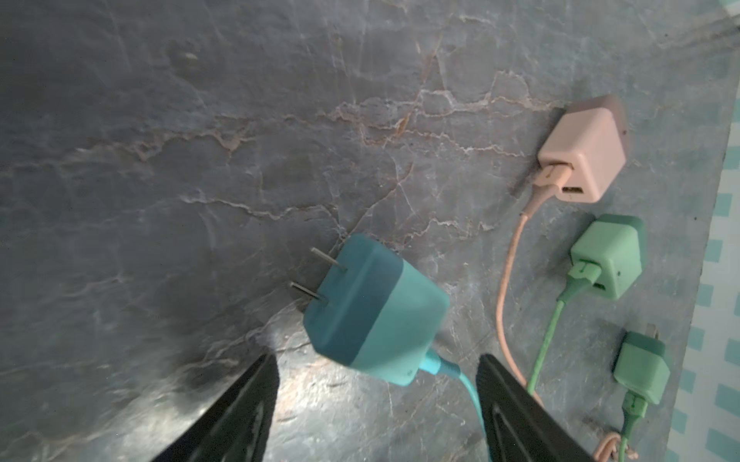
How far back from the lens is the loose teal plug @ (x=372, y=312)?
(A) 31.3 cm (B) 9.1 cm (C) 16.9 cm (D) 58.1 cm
B

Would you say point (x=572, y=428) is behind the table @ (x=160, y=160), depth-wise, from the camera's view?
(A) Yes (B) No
A

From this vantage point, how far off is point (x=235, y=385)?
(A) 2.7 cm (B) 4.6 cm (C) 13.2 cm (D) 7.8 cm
D

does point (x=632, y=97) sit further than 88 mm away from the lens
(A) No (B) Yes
B

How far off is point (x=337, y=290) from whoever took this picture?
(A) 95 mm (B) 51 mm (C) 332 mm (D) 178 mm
A

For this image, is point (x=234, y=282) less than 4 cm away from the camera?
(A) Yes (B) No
B

